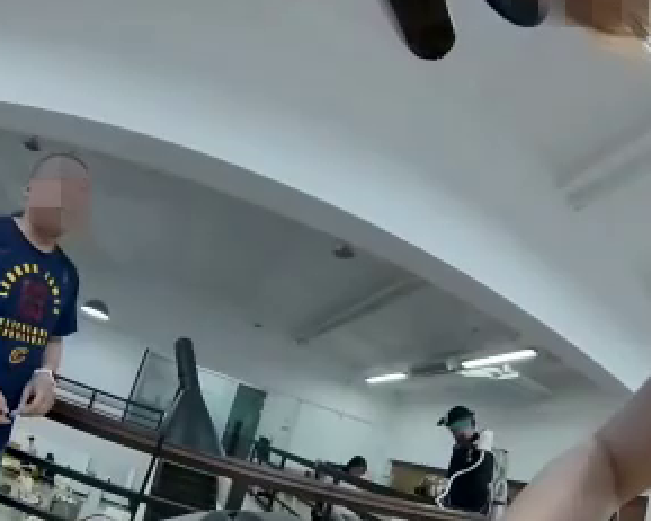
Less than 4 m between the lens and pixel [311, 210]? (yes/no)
Yes
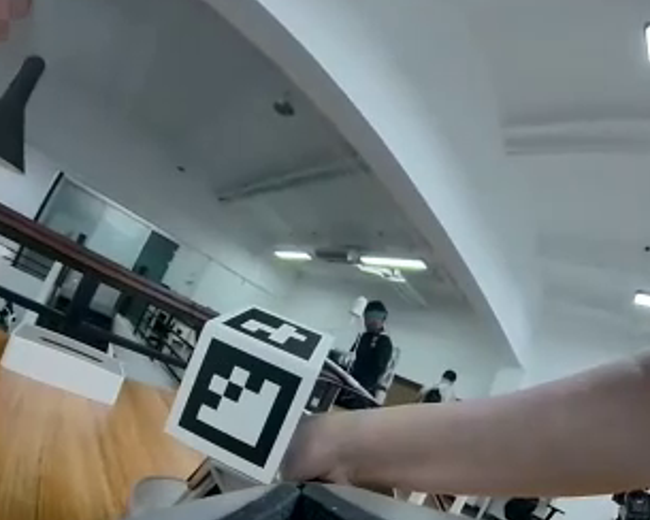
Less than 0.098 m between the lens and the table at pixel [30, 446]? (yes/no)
No
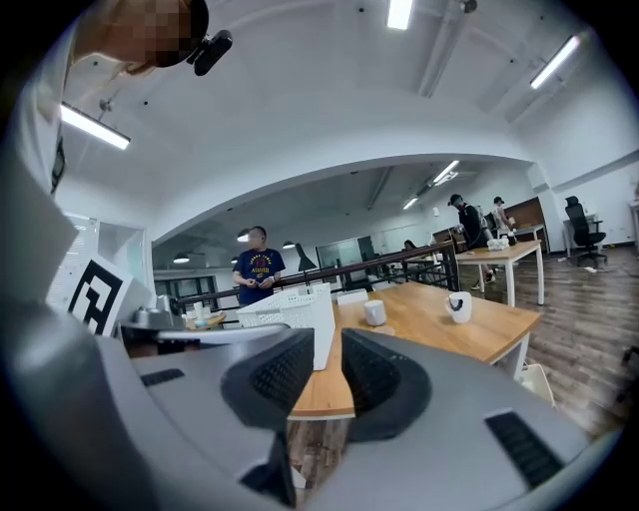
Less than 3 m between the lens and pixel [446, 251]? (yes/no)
Yes
